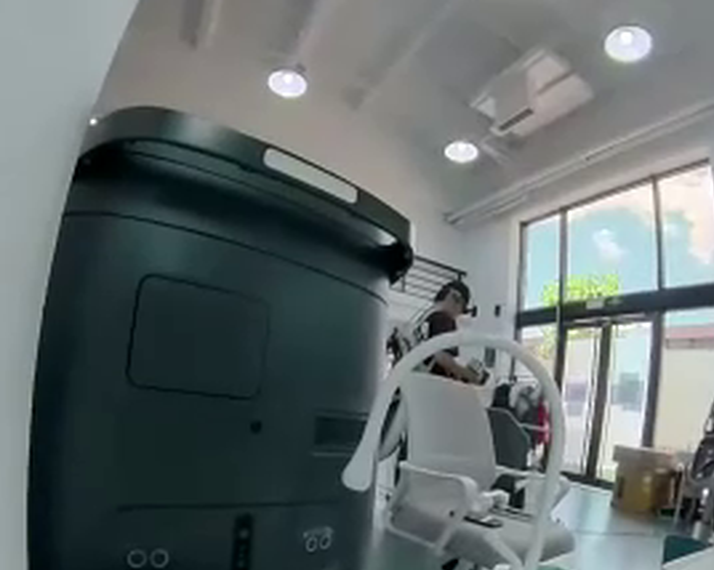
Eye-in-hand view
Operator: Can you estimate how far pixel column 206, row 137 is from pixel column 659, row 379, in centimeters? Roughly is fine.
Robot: 554 cm
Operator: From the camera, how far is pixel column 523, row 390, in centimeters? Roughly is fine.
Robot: 550 cm
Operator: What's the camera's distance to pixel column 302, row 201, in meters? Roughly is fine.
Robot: 0.51 m
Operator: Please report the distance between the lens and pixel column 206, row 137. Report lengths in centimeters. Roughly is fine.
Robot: 41 cm
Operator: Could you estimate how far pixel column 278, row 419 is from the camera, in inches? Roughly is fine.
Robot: 18 in
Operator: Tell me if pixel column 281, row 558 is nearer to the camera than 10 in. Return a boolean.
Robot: False
